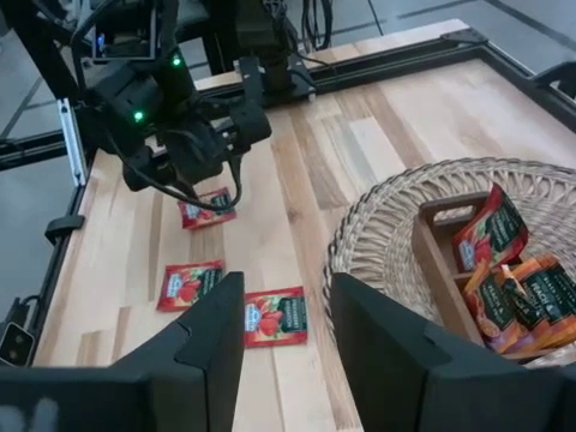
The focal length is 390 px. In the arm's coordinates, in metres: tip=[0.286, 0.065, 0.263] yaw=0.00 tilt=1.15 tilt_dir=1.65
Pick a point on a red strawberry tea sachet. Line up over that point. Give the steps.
Red strawberry tea sachet: at (275, 307)
Where the gripper would land: below the picture
Gap right in the picture ≈ -0.033 m
Gap up in the picture ≈ 0.165 m
Picture right, in the arm's axes = (cos(yaw), sin(yaw)) = (cos(0.00), sin(0.00)) = (1.000, 0.000)
Picture up, in the arm's axes = (-sin(yaw), cos(yaw)) = (0.000, 1.000)
Move = gap right · picture right + gap up · picture up = -0.033 · (1.000, 0.000) + 0.165 · (0.000, 1.000) = (-0.033, 0.165) m
New position = tip + move = (0.286, 0.065) + (-0.033, 0.165) = (0.253, 0.230) m
Length of the move = √((-0.033)² + 0.165²) = 0.168 m
Lined up to begin with (within 0.02 m)? 0.168 ≥ 0.02, so no
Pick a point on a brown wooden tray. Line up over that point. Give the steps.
Brown wooden tray: at (435, 229)
Where the gripper would land: below the picture
Gap right in the picture ≈ 0.145 m
Gap up in the picture ≈ 0.218 m
Picture right, in the arm's axes = (cos(yaw), sin(yaw)) = (cos(0.00), sin(0.00)) = (1.000, 0.000)
Picture up, in the arm's axes = (-sin(yaw), cos(yaw)) = (0.000, 1.000)
Move = gap right · picture right + gap up · picture up = 0.145 · (1.000, 0.000) + 0.218 · (0.000, 1.000) = (0.145, 0.218) m
New position = tip + move = (0.286, 0.065) + (0.145, 0.218) = (0.431, 0.283) m
Length of the move = √(0.145² + 0.218²) = 0.262 m
Lined up to begin with (within 0.02 m)? 0.262 ≥ 0.02, so no
